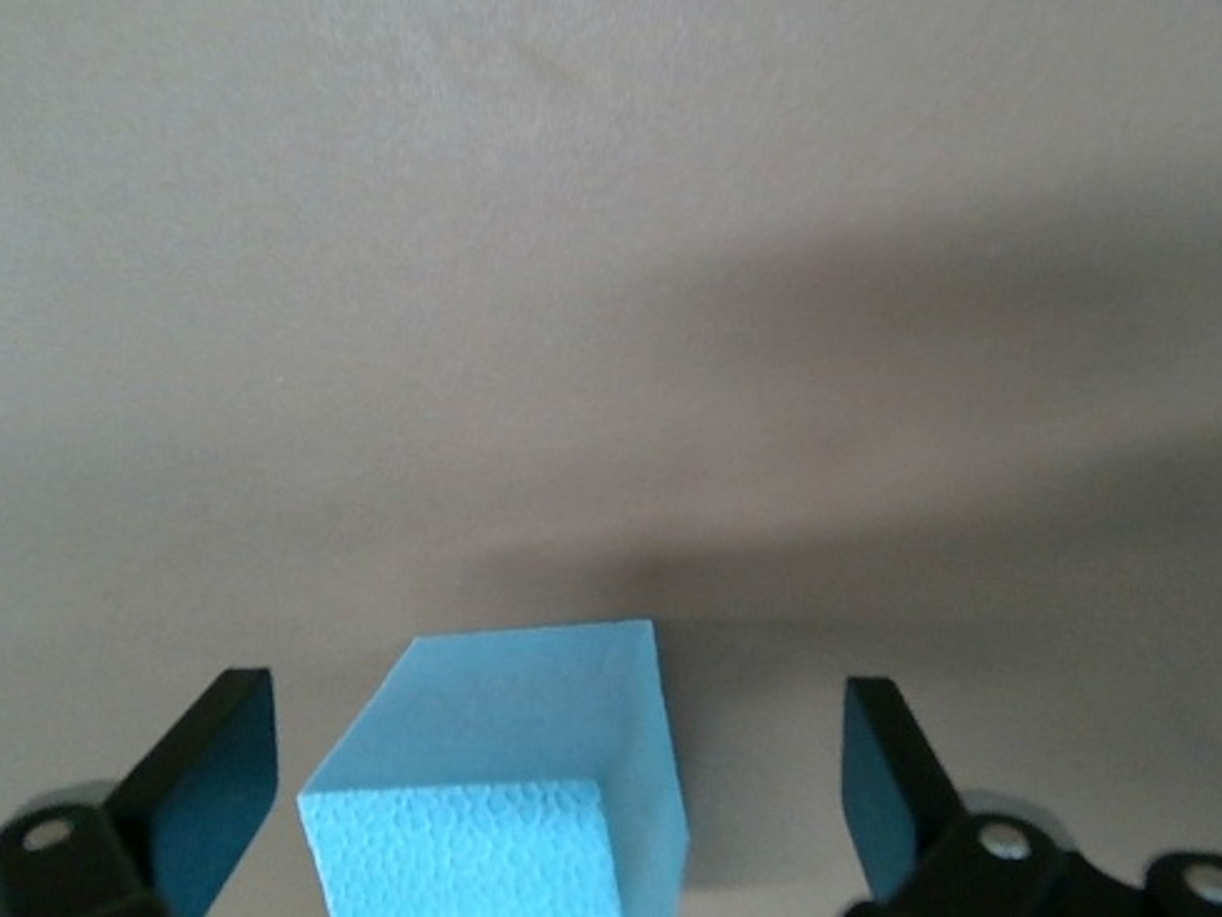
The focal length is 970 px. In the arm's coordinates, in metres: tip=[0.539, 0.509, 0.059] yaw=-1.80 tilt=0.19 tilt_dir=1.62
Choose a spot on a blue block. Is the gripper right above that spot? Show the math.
Blue block: at (493, 803)
Where the gripper would land: (627, 561)
Error right in the image ≈ -0.011 m
Error up in the image ≈ -0.015 m
Image right, in the arm's axes = (cos(yaw), sin(yaw)) = (cos(-1.80), sin(-1.80)) = (-0.227, -0.974)
Image up, in the arm's axes = (-sin(yaw), cos(yaw)) = (0.974, -0.227)
Move = error right × image right + error up × image up = -0.011 × (-0.227, -0.974) + (-0.015) × (0.974, -0.227) = (-0.012, 0.014) m
Goal = tip + move = (0.539, 0.509) + (-0.012, 0.014) = (0.527, 0.523) m
Length of the move = √((-0.012)² + 0.014²) = 0.018 m
Lined up (within 0.02 m)? 0.018 < 0.02, so yes
